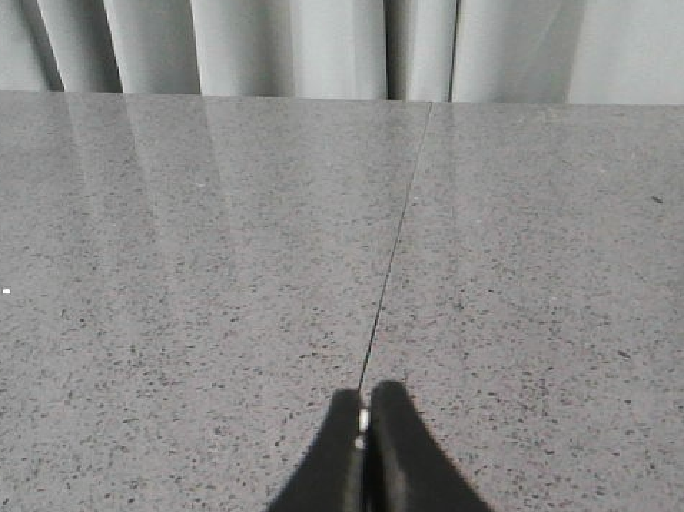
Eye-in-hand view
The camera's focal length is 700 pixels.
Report the depth value at the point at <345, 511>. Give it in centimeters. Format: JSON
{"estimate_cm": 7.7}

what is distance of the point at <402, 97> to the camera
Give it in centimeters. Format: JSON
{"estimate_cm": 67.6}

camera to the point at <417, 195> distance pls
Give it in centimeters. Format: JSON
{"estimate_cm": 49.6}

How far into the scene is the point at <83, 115>, counting from the camera, in centimeters? Format: JSON
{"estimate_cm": 66.7}

From the point at <276, 359>, how far is the point at <402, 97>, in centimeters? Format: JSON
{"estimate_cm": 39.4}

distance from camera to the point at <555, 456>, in centimeters? Format: JSON
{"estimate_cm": 29.0}

